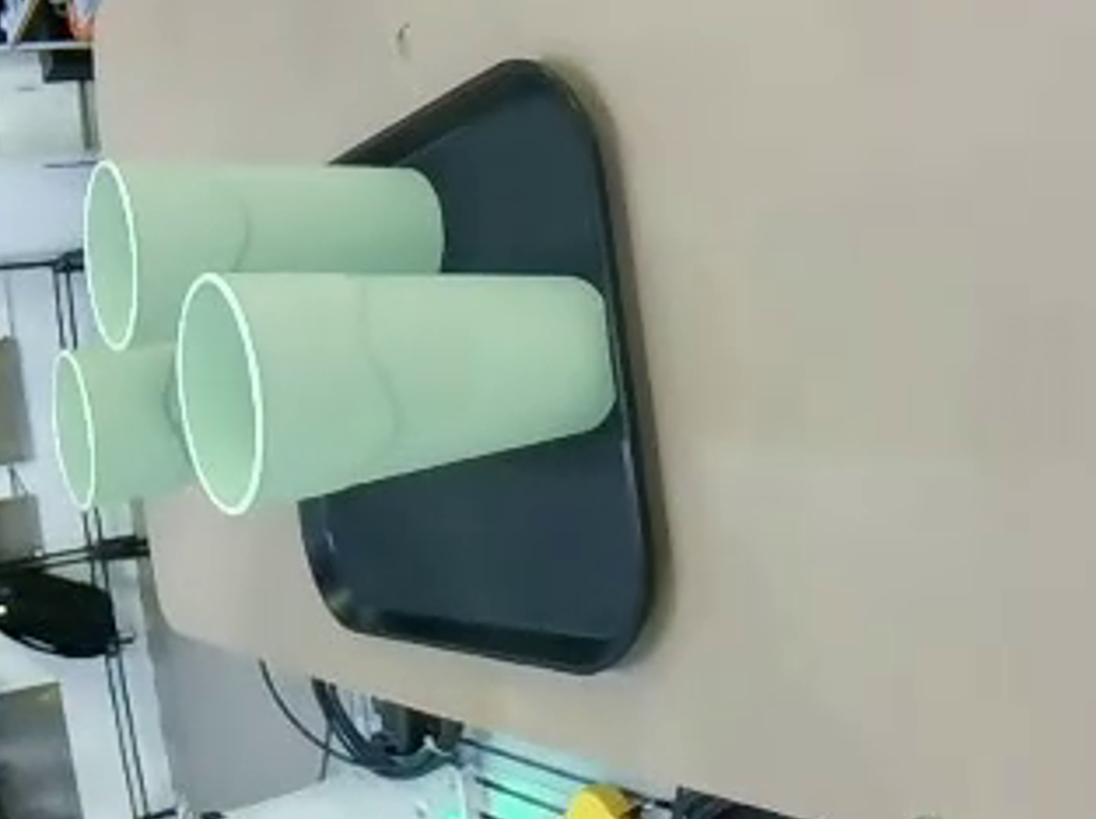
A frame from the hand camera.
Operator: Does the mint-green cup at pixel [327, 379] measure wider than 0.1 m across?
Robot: no
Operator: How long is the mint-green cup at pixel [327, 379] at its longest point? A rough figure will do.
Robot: 0.17 m
